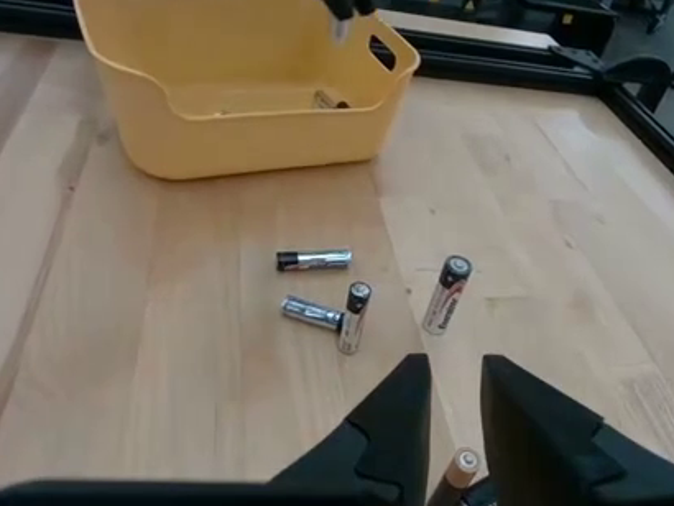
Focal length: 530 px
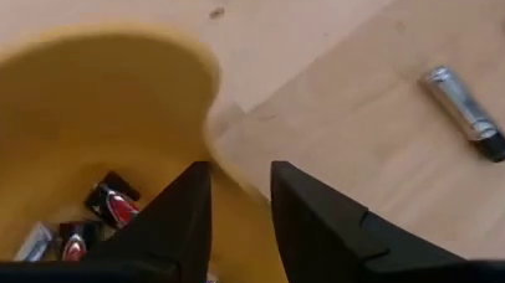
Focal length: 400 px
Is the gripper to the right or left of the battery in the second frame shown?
Left.
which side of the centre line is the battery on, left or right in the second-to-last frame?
Right.
